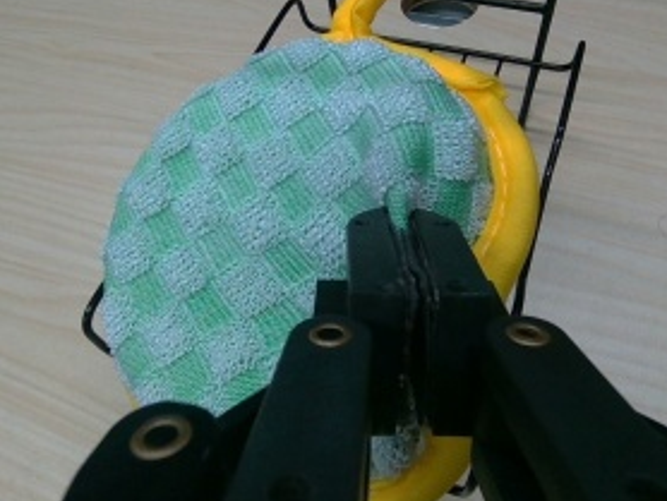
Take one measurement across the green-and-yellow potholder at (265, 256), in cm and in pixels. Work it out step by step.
Actual size ~ 12.3 cm
Edge pixels: (119, 367), (497, 83)
Size in the image = sqrt((497 - 119)**2 + (367 - 83)**2) = 473 px
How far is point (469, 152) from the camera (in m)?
0.115
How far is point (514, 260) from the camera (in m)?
0.120
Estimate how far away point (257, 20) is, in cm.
35.3
